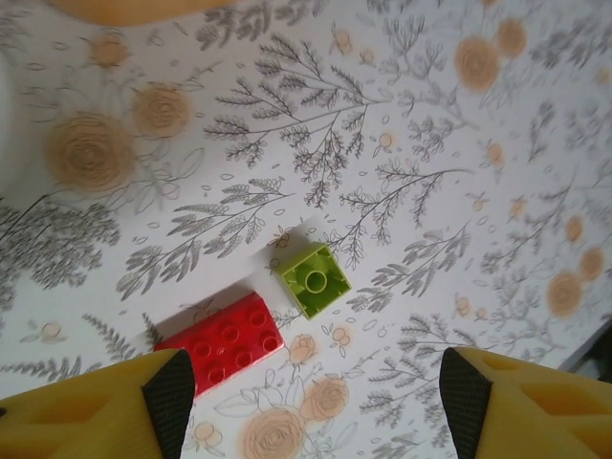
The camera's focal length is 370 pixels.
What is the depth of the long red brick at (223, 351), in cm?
19.4
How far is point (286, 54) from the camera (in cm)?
22.1
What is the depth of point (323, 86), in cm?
23.0
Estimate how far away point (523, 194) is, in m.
0.289
